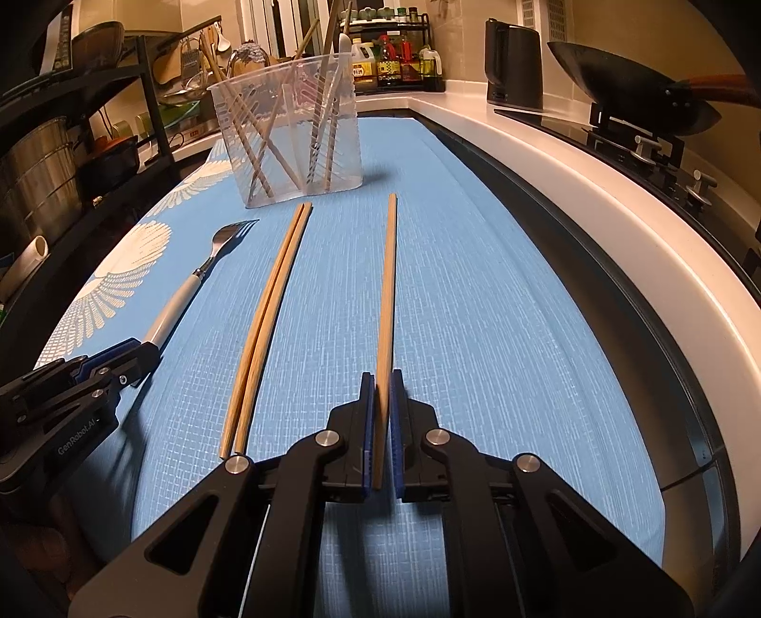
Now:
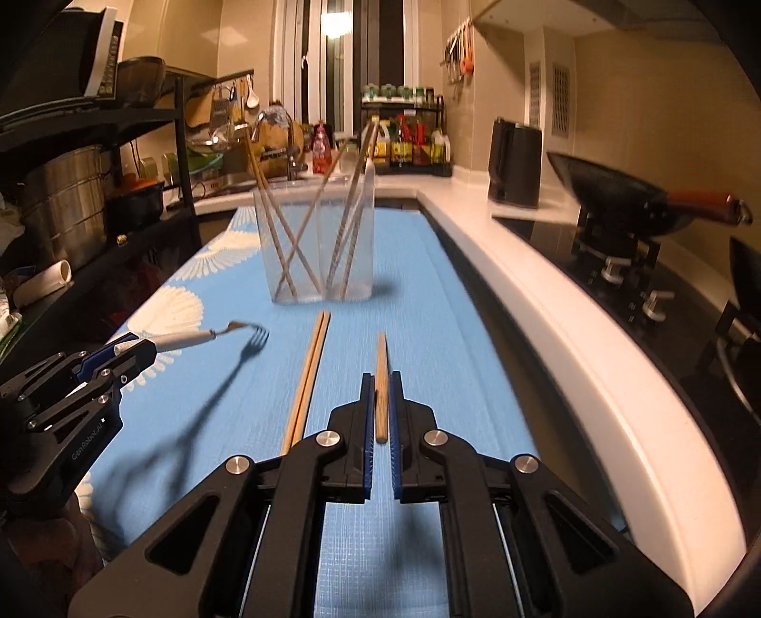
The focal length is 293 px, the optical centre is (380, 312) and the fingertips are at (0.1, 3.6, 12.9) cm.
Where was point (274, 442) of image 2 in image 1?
[230, 360]
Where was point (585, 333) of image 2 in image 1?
[633, 199]
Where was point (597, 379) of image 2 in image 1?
[667, 245]
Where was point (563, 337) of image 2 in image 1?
[612, 198]
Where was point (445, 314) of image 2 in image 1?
[454, 192]
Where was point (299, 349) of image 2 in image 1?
[272, 246]
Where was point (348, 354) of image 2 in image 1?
[333, 244]
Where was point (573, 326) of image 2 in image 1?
[618, 191]
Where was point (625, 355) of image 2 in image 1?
[682, 231]
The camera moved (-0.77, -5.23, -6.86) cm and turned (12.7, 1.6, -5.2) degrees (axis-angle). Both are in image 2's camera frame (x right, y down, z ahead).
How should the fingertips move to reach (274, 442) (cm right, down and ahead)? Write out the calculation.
In image 1: (230, 360)
Lens distortion: noticeable, but triangulation still works here
Corrected for the turn = (230, 360) rotated by (-12.7, -1.6, 5.2) degrees = (203, 416)
Shift in x = 203 - 274 = -71 px
Pixels from centre = 203 - 380 = -177 px
Depth = (focal length * move right - pixels from centre * move ahead) / shift = (293 * (-0.77) - (-177) * (-6.86)) / (-71) = (-225.61 - 1214.22) / (-71) = -1439.83 / (-71) = 20.3 cm
Right of the camera ~ -8.3 cm
Down from the camera ~ 10.3 cm
From the fingertips = (right, down, depth) - fingertips = (-8.3, 10.3, 20.3) - (0.1, 3.6, 12.9) = (-8.4, 6.7, 7.4) cm
Between the fingers? no
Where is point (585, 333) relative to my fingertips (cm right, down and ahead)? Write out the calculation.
In image 1: (633, 199)
Lens distortion: too large to triangulate
Depth by eye ~ 23.2 cm
Right of the camera ~ 19.8 cm
Down from the camera ~ 2.0 cm
From the fingertips = (right, down, depth) - fingertips = (19.8, 2.0, 23.2) - (0.1, 3.6, 12.9) = (19.7, -1.6, 10.3) cm
Between the fingers? no
